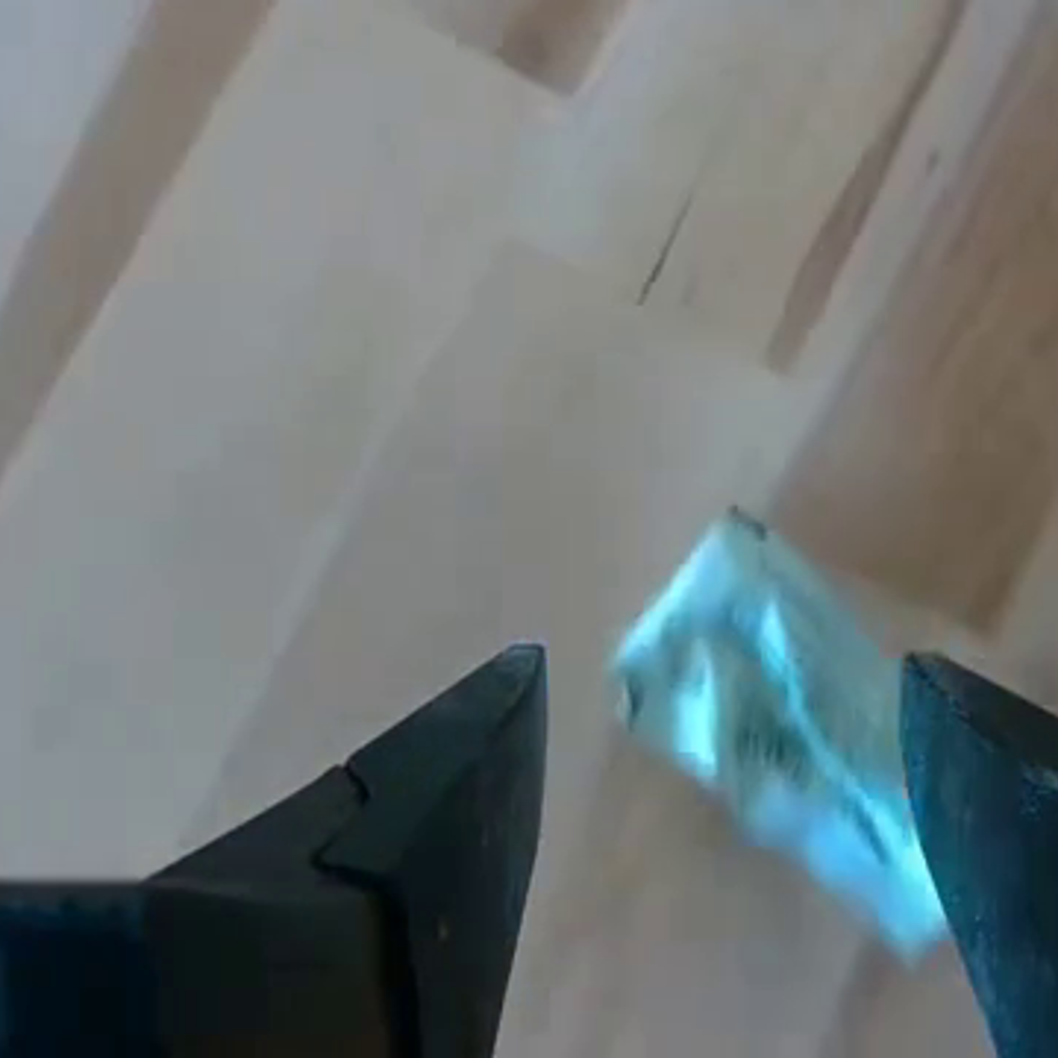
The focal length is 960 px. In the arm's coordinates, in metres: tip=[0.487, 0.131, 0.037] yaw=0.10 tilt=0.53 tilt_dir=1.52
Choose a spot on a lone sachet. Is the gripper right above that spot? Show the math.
Lone sachet: pixel (777, 730)
Spot straight below the gripper: (710, 702)
Gap right in the image: about 0.010 m
Gap up in the image: about -0.004 m
Image right, in the arm's axes = (cos(yaw), sin(yaw)) = (cos(0.10), sin(0.10)) = (0.995, 0.100)
Image up, in the arm's axes = (-sin(yaw), cos(yaw)) = (-0.100, 0.995)
Move = gap right * image right + gap up * image up = 0.010 * (0.995, 0.100) + (-0.004) * (-0.100, 0.995) = (0.010, -0.003) m
New position = tip + move = (0.487, 0.131) + (0.010, -0.003) = (0.497, 0.128) m
Distance to move = sqrt(0.010^2 + (-0.003)^2) = 0.010 m
Lined up (within 0.02 m)? 0.010 < 0.02, so yes
